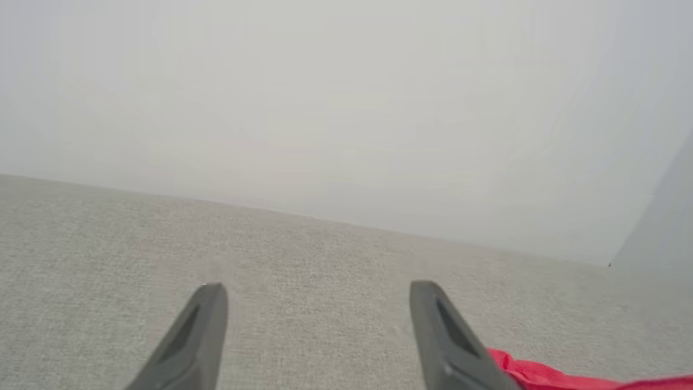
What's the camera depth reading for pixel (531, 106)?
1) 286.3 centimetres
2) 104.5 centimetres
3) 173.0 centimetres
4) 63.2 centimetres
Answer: 4)
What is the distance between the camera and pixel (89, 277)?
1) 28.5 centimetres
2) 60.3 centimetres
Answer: 1)
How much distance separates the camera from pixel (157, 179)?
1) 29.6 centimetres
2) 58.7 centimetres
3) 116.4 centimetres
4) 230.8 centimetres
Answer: 2)
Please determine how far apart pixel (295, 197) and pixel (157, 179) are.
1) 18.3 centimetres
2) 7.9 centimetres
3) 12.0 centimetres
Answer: 1)
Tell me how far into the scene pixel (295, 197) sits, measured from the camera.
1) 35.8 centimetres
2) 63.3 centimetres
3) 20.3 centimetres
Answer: 2)
